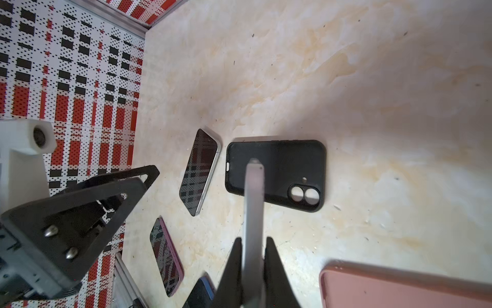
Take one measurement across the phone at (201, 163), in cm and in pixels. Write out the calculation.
Physical size ≈ 14.5 cm
Opposite edges: (187, 209), (210, 135)
Size in pixels = sqrt((210 - 187)^2 + (209 - 135)^2) = 77 px
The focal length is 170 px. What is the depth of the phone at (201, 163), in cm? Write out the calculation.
Distance from the camera = focal length * physical size / size in pixels = 170 * 14.5 / 77 = 32.0 cm
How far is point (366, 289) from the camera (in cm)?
15.6
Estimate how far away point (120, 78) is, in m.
0.573
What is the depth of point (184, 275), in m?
0.344
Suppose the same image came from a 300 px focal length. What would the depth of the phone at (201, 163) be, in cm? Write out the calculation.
Distance from the camera = focal length * physical size / size in pixels = 300 * 14.5 / 77 = 56.5 cm
